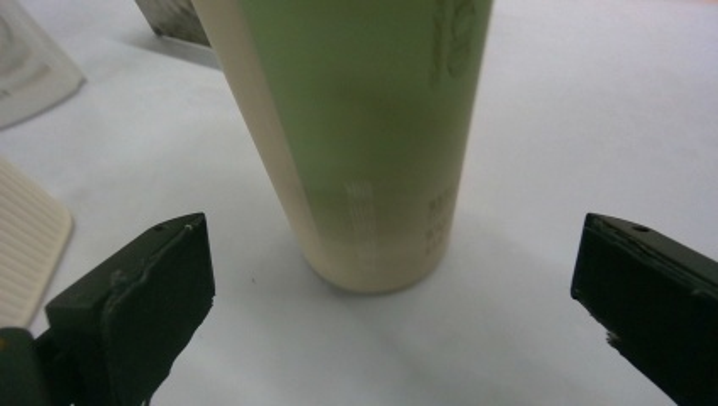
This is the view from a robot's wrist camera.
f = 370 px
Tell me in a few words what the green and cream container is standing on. A white surface
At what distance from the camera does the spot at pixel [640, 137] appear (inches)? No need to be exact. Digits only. 8
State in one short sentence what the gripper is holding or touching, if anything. The gripper isn't holding or touching anything.
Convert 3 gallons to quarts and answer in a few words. 12 quarts
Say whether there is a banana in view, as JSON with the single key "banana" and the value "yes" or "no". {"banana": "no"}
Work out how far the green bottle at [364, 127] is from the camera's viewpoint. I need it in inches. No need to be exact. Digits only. 4
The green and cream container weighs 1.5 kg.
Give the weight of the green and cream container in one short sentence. The container weighs 1.5 kg.
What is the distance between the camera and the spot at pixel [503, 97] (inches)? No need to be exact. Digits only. 10
